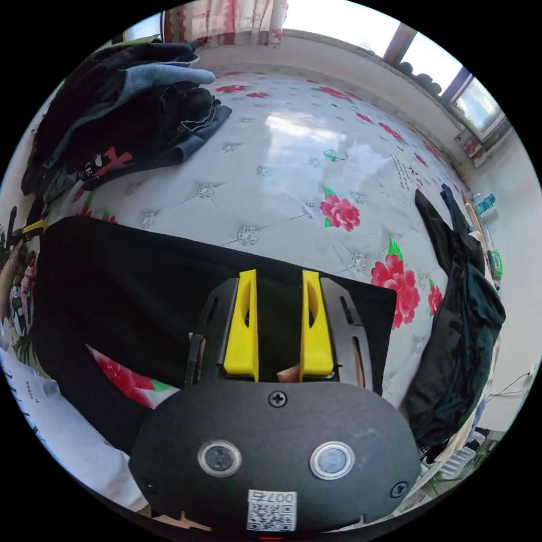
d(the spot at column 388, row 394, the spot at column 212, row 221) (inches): 20.3
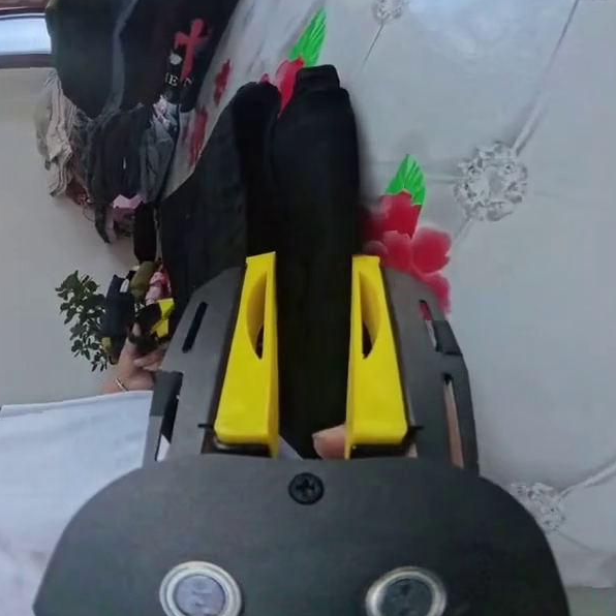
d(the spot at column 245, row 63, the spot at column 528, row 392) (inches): 20.8
